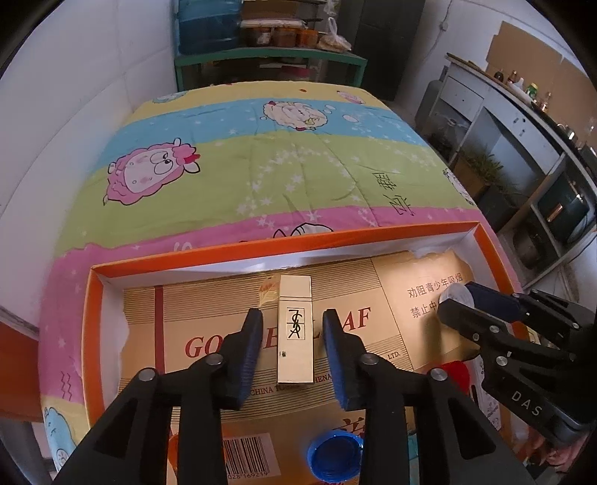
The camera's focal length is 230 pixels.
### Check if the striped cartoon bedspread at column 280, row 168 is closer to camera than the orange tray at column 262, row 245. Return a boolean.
false

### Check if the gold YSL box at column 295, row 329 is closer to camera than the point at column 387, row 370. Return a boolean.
false

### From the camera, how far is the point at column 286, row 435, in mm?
Along the camera's viewing axis, the point at column 286, row 435 is 93mm out.

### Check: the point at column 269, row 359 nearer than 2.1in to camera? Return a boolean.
false

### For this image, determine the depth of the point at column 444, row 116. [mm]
Looking through the camera, the point at column 444, row 116 is about 1020mm away.

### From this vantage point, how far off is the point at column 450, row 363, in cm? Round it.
The z-distance from the camera to the point at column 450, row 363 is 11cm.

